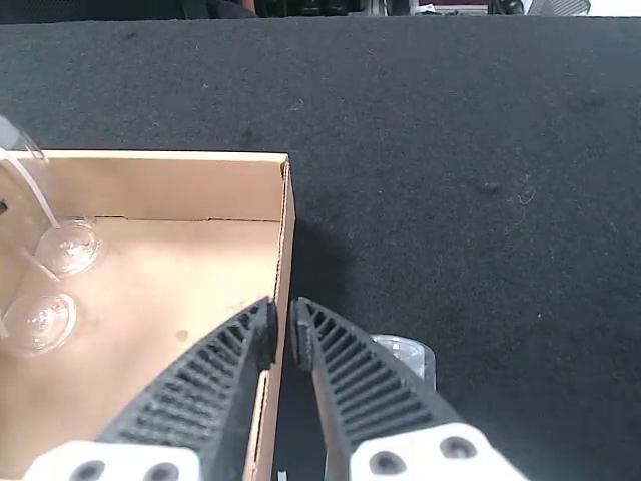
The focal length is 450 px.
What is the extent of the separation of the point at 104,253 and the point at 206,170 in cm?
8.5

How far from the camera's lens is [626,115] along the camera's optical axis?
286 millimetres

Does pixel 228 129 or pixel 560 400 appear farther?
pixel 228 129

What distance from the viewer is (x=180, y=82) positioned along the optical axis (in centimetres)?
32.3

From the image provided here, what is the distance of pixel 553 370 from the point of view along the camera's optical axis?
20.8cm

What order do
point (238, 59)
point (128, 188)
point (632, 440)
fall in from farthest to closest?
point (238, 59) > point (128, 188) > point (632, 440)

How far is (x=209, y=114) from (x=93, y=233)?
10.7 centimetres

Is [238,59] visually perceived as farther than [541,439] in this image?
Yes

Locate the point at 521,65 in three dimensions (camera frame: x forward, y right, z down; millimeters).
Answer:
(309, 140, -115)

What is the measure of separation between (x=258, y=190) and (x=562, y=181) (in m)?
0.174

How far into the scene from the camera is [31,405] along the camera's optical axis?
0.220 metres

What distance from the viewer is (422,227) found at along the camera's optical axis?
0.250 m

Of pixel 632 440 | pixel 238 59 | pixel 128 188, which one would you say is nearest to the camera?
pixel 632 440

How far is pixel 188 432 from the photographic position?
8.3cm

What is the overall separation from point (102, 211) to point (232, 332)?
19.1cm

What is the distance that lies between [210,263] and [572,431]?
19.1 centimetres

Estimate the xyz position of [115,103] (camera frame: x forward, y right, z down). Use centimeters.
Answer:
(31.9, -13.9, -9.2)

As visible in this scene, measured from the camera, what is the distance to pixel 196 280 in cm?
24.9

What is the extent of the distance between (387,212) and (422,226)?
2.1 centimetres

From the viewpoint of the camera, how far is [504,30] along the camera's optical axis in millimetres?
328

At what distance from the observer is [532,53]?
314 millimetres

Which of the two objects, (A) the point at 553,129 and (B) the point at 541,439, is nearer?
(B) the point at 541,439

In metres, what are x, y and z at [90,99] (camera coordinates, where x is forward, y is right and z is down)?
(0.323, -0.159, -0.097)
